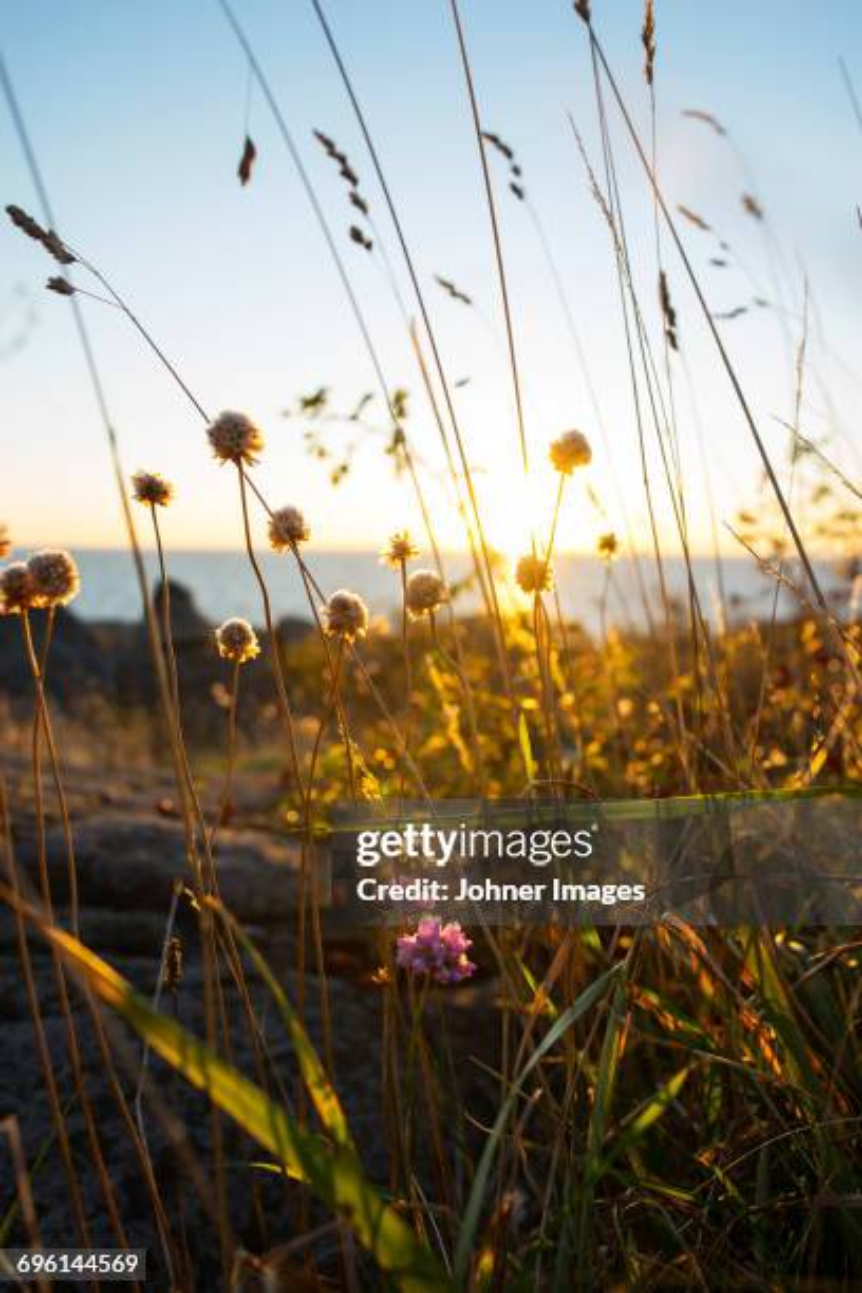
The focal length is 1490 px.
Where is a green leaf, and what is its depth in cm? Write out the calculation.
Position in the image: (269, 1125)
Edge pixels: (41, 922), (451, 1285)
Span in the image = √((451 − 41)² + (1285 − 922)²) = 548 px
Physical span ≈ 13.7 cm
Depth = focal length × physical span ÷ span in the image = 1490 × 13.7 ÷ 548 = 37.2 cm
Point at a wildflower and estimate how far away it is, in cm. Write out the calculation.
Position in the image: (436, 951)
Edge pixels: (398, 941), (472, 962)
Span in the image = √((472 − 398)² + (962 − 941)²) = 77 px
Physical span ≈ 2.4 cm
Depth = focal length × physical span ÷ span in the image = 1490 × 2.4 ÷ 77 = 46.4 cm
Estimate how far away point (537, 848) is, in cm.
51.9
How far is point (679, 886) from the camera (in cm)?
52.5
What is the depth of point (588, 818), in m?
0.53
